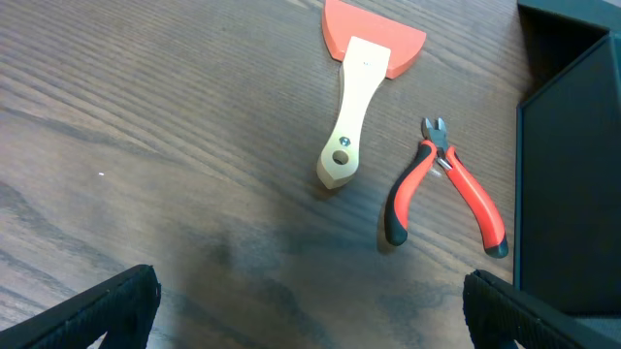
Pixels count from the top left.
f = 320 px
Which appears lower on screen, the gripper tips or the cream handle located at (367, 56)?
In the image, the gripper tips appear lower than the cream handle located at (367, 56).

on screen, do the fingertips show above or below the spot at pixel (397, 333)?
The fingertips appear above the spot at pixel (397, 333) in the 2D image.

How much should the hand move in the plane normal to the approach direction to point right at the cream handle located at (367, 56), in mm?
To center the cream handle located at (367, 56) on the tool axis, the gripper moves 42 millimeters right and 48 millimeters up.

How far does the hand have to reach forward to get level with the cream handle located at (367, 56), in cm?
18.7 centimeters from the fingertips.

